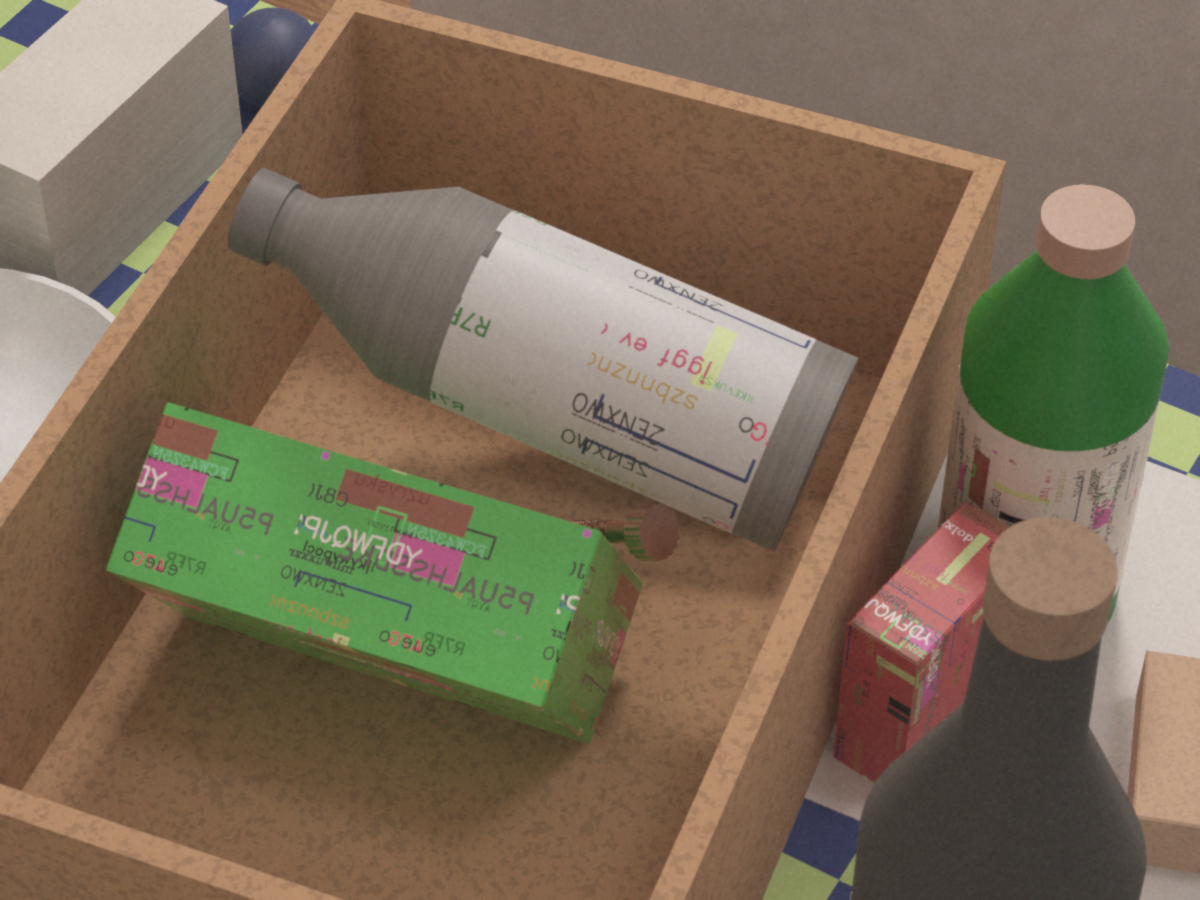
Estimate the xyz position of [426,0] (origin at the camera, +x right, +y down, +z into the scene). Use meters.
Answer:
(-0.100, -0.258, 1.701)

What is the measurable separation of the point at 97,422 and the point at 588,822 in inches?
8.42

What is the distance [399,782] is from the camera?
1.020m

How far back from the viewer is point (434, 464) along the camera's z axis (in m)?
1.118

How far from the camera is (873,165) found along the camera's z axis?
1.072 metres

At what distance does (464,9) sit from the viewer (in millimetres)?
1689

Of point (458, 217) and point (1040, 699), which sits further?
point (458, 217)

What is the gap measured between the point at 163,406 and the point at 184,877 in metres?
0.235

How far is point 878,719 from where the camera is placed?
997 mm

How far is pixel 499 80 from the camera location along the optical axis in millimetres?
1111

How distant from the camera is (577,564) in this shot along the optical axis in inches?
37.75

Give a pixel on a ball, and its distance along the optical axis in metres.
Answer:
[266, 50], 1.225 metres

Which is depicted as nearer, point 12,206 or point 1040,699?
point 1040,699

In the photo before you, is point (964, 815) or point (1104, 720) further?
point (1104, 720)

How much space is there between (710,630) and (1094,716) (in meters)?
0.139

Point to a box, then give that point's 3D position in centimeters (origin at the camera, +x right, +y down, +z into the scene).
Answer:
[914, 645], at (10.3, 6.4, 96.8)

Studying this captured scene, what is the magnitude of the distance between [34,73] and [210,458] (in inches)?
9.60

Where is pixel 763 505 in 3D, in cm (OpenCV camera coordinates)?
(5.2, 1.8, 95.0)

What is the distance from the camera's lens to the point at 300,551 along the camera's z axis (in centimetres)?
97.7
